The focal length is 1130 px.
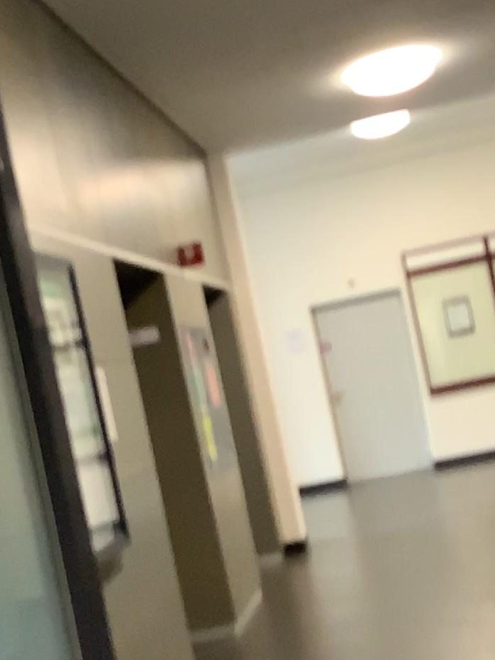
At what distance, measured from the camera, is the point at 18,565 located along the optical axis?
1.99m

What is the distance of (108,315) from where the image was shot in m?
4.80

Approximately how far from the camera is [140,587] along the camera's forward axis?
4.47 m

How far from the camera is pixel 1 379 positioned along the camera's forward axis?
2.06m
